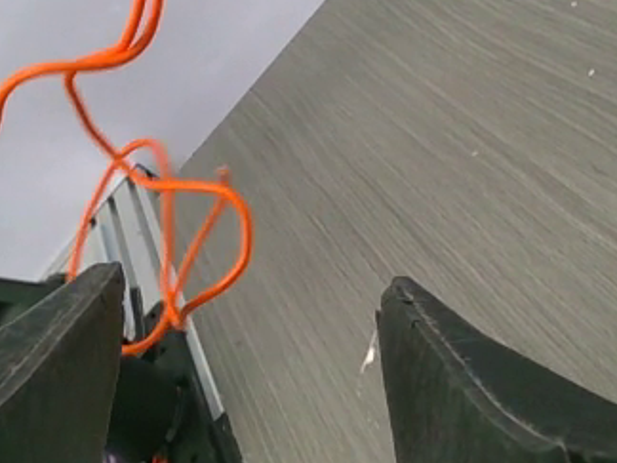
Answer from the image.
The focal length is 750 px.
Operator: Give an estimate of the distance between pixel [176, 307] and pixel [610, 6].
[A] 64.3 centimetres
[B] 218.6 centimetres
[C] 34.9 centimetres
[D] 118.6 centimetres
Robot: [C]
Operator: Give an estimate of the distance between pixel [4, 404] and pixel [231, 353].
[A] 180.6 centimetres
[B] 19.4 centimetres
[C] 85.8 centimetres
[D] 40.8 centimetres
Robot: [D]
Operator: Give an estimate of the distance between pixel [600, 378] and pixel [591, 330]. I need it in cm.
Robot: 2.2 centimetres.
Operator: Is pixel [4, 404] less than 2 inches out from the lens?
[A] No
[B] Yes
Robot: [A]
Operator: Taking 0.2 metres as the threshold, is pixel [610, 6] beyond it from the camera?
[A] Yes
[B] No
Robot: [A]
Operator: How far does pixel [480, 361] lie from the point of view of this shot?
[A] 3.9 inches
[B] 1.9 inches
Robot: [A]
